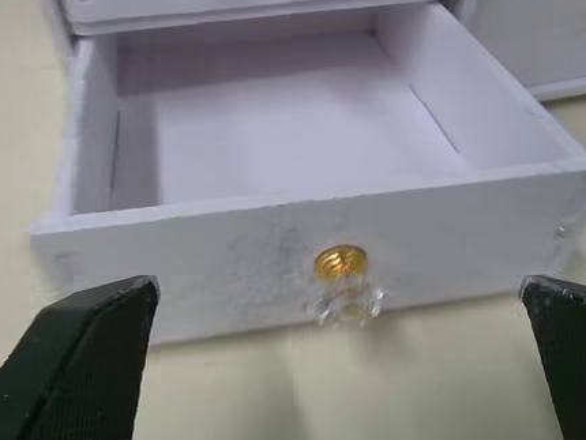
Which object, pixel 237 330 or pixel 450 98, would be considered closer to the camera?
pixel 237 330

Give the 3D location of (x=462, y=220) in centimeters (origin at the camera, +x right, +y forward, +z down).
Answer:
(4.5, 14.1, 0.0)

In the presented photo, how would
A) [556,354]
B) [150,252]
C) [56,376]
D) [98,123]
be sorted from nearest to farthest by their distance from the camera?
[56,376]
[556,354]
[150,252]
[98,123]

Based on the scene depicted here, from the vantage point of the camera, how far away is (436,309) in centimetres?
17.3

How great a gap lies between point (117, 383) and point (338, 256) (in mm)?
73

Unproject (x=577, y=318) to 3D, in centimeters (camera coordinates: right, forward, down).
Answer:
(4.5, 8.3, 1.5)

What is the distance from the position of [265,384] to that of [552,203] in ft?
0.311

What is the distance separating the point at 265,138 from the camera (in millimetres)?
231

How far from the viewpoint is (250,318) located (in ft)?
0.494

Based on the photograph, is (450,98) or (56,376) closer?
(56,376)

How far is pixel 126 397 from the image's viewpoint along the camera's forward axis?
8.1 centimetres

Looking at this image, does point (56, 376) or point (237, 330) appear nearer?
point (56, 376)

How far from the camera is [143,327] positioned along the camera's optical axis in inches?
3.62

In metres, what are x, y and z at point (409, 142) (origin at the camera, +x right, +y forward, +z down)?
(0.048, 0.225, -0.032)

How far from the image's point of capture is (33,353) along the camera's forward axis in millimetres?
65

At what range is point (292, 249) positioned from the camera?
138mm

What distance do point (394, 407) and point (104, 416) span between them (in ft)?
0.317

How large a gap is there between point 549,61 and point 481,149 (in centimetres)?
10.0

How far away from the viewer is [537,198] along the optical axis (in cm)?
14.2

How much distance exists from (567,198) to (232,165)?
4.95 inches

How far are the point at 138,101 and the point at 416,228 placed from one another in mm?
159

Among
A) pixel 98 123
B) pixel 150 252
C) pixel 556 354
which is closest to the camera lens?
pixel 556 354

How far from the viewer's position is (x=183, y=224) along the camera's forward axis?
127mm
